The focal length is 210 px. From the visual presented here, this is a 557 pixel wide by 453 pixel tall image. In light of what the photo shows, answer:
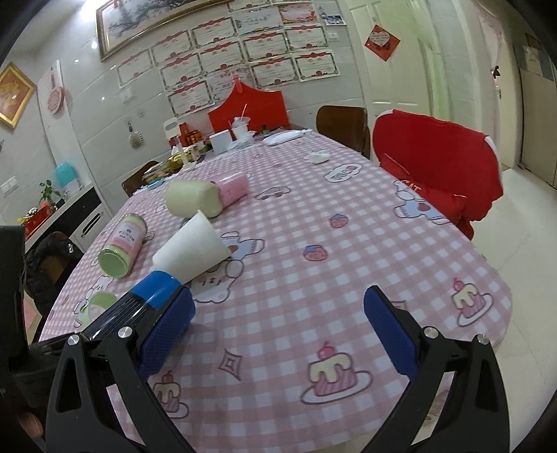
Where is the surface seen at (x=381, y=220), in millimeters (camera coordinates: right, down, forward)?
(142, -11, 268)

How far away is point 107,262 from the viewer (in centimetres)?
28.6

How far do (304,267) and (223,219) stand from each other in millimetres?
201

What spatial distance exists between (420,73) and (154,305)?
2357 mm

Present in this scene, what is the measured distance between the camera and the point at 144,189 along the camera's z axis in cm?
82.0

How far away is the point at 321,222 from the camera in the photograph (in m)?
0.30

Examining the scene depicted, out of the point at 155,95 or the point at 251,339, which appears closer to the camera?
the point at 251,339

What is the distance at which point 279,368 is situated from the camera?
151mm

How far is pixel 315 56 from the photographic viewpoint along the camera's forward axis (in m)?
1.04

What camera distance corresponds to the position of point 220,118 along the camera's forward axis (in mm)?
1024

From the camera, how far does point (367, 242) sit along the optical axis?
0.24 m

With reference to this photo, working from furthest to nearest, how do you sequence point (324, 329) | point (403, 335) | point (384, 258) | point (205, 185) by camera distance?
point (205, 185) > point (384, 258) > point (324, 329) > point (403, 335)

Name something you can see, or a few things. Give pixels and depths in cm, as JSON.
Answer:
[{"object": "red-covered chair", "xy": [438, 164], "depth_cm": 40.9}]

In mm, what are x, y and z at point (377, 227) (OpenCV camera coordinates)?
(132, -1, 259)

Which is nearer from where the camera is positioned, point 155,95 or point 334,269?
point 334,269

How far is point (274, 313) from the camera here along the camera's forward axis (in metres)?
0.20

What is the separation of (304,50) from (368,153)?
0.89 meters

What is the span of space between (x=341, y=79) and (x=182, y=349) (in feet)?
5.14
